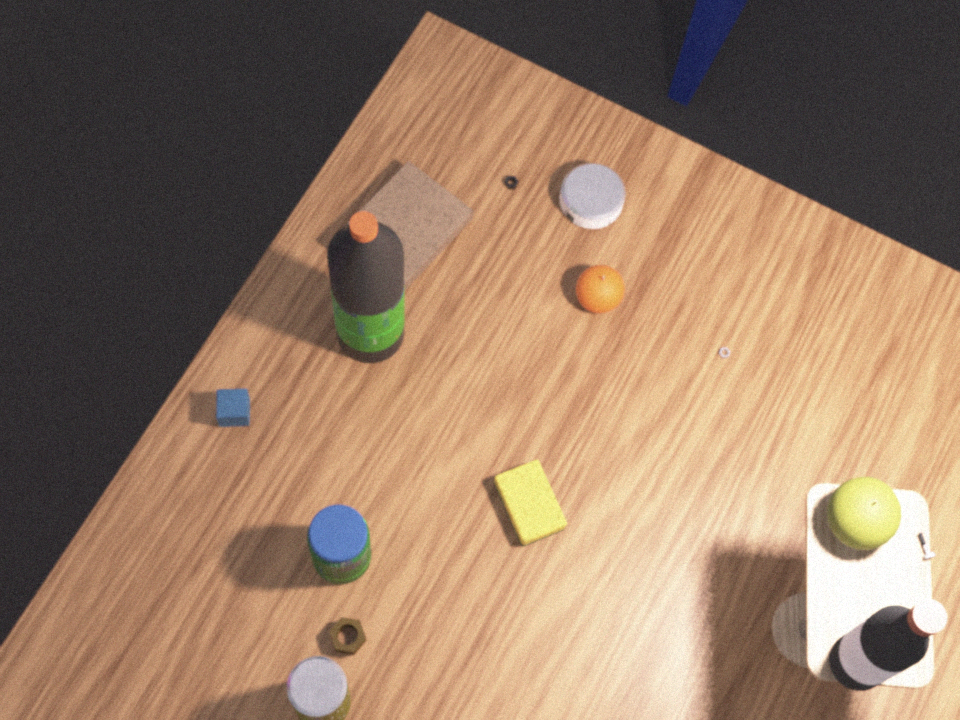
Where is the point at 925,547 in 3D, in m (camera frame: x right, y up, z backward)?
(0.471, -0.198, -1.584)

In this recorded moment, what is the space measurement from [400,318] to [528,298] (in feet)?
0.661

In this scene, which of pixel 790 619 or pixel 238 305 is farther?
pixel 238 305

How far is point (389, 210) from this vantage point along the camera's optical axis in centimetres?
196.8

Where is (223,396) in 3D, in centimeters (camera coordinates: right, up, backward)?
(-31.7, -4.5, -185.2)

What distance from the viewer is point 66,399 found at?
2877mm

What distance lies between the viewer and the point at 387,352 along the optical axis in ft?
6.229

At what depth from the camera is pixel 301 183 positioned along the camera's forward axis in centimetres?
306.7

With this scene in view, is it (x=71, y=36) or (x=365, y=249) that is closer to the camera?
(x=365, y=249)

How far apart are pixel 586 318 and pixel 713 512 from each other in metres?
0.300

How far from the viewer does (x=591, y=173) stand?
1.990 meters

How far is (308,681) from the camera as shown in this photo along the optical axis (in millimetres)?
1647

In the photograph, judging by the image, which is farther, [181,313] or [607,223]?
[181,313]

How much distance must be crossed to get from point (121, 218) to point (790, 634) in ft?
5.740

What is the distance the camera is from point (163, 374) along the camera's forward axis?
2.903 meters

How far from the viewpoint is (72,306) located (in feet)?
9.668

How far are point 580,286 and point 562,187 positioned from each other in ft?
0.492

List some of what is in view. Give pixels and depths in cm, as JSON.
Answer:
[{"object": "nut", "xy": [347, 624], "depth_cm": 177.5}, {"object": "bottle", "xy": [885, 644], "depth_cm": 139.2}]
